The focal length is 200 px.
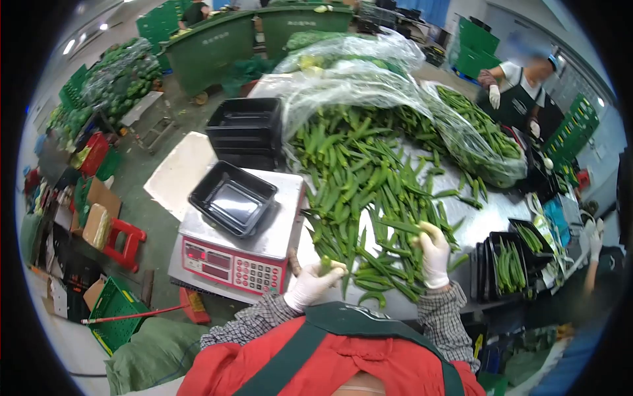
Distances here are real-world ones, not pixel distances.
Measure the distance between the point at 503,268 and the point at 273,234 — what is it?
0.606m

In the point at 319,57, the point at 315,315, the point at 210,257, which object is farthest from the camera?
the point at 319,57

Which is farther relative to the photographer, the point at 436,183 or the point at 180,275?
the point at 436,183

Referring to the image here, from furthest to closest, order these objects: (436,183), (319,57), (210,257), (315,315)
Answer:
1. (319,57)
2. (436,183)
3. (210,257)
4. (315,315)

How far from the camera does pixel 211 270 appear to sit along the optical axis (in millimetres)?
440

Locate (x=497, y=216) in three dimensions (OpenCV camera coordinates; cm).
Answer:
(74.0, 7.3, 62.0)

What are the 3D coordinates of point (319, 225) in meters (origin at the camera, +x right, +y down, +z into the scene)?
(-0.012, 0.068, 0.540)

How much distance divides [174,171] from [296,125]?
723mm

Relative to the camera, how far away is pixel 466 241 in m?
0.563

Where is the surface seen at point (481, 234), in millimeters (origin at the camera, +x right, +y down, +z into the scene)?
(588, 132, 575)

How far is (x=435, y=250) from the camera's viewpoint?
343 mm

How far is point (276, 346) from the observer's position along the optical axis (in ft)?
0.596

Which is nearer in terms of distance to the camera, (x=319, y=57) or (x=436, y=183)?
(x=436, y=183)

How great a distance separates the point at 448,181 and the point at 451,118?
260 mm

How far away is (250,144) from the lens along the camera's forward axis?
520 millimetres

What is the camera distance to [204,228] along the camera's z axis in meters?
0.426

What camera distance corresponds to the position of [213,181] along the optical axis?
1.540ft

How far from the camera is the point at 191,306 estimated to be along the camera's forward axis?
103.7 cm

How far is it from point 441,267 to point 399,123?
648mm

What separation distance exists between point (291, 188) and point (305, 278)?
0.231 m

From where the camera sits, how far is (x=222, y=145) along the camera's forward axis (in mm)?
526

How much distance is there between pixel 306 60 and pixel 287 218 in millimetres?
1652

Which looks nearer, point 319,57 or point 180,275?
point 180,275
